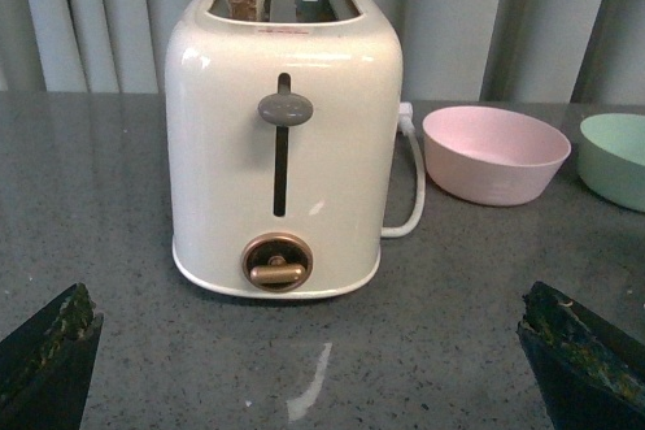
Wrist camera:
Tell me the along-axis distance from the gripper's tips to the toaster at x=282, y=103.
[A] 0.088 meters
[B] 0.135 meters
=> B
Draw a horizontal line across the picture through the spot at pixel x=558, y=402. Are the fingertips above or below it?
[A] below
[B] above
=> B
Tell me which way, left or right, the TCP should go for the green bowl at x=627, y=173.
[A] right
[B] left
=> A
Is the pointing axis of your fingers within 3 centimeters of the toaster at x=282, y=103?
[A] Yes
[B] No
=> A
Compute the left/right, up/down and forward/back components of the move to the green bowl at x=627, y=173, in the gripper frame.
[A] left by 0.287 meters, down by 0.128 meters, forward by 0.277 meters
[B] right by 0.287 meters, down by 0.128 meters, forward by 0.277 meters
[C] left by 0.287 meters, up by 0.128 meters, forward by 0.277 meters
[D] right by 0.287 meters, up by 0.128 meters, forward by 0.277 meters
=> B
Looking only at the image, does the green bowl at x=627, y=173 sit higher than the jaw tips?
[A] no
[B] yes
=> B
